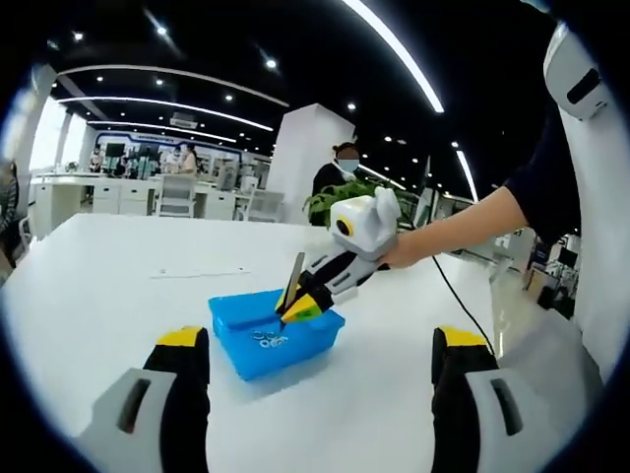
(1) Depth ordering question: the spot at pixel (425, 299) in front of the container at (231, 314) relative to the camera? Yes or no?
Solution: No.
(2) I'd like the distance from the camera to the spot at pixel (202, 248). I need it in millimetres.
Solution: Depth: 553 millimetres.
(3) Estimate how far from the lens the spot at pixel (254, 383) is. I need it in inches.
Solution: It's about 7.4 inches away.
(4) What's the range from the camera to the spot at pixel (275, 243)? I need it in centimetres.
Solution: It's roughly 79.7 centimetres from the lens.
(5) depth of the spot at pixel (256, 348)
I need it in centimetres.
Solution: Estimated at 24.8 centimetres.
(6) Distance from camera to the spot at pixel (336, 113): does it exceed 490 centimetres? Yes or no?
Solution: No.
